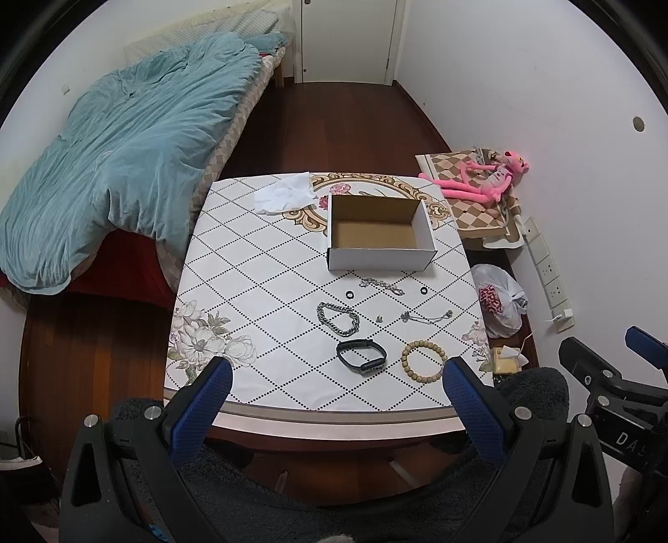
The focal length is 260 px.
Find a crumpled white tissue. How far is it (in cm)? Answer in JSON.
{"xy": [284, 194], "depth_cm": 51.6}
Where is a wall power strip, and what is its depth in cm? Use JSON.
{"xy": [547, 272], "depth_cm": 68.9}
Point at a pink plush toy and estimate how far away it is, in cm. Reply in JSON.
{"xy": [496, 179], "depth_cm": 79.2}
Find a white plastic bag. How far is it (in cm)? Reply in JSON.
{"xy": [499, 299], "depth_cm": 72.3}
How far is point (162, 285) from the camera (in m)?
0.536
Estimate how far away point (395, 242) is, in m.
0.478
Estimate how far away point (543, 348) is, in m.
0.701
